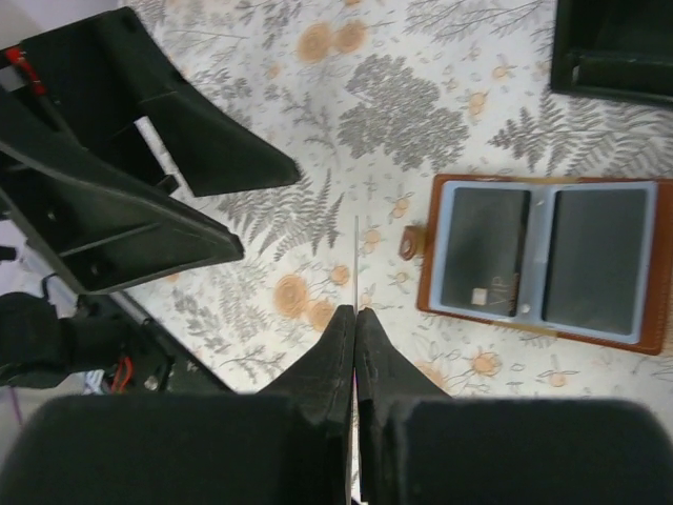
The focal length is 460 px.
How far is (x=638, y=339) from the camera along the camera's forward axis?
0.814ft

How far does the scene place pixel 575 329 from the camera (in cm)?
27.1

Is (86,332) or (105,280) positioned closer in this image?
(105,280)

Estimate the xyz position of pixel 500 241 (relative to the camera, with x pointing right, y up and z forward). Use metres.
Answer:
(0.111, 0.007, 0.303)

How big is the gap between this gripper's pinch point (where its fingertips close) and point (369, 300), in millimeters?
224

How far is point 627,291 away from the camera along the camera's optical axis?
9.98 inches

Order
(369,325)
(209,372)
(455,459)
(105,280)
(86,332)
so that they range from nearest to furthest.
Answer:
(455,459) → (369,325) → (105,280) → (209,372) → (86,332)

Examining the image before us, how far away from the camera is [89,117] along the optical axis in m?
0.22

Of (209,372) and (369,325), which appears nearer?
(369,325)

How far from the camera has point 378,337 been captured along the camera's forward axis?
0.357 feet

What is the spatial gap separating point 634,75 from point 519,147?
0.271ft

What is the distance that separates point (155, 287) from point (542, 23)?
1.515ft

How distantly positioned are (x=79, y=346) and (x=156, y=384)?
9.0 cm

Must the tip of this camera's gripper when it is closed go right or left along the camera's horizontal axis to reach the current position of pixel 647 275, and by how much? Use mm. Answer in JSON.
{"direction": "right", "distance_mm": 170}

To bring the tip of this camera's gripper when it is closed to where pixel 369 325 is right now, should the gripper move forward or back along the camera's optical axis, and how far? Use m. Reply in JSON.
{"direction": "back", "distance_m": 0.032}

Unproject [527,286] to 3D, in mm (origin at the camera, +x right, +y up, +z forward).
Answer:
(126, -23, 294)

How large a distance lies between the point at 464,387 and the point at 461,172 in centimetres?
15.8

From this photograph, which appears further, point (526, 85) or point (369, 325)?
point (526, 85)

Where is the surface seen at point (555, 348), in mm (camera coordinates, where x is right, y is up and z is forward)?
(144, -63, 290)

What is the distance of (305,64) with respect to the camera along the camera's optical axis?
434mm

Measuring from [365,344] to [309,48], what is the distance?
394 millimetres

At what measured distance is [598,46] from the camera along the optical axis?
0.931 feet

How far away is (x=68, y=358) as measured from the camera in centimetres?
48.9

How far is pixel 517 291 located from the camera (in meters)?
0.29

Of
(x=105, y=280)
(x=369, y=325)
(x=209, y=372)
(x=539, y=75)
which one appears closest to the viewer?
(x=369, y=325)

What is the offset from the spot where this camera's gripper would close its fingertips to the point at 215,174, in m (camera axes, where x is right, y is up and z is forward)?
(-0.073, 0.063, 0.102)

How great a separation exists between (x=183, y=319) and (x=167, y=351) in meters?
0.04
